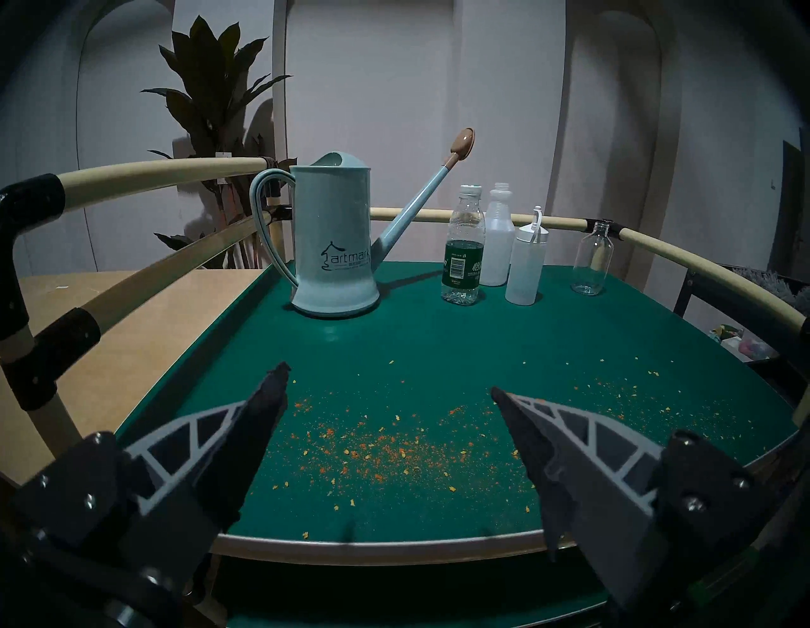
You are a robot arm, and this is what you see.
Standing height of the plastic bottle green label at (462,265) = 4in
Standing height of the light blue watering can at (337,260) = 8in
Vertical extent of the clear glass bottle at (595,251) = 5in
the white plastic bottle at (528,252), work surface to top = 5in
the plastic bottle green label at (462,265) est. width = 2in
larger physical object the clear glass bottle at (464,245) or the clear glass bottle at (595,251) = the clear glass bottle at (464,245)
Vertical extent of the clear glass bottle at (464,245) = 7in
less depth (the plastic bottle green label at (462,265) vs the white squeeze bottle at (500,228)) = the plastic bottle green label
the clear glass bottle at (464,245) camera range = 18in
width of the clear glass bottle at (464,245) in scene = 2in
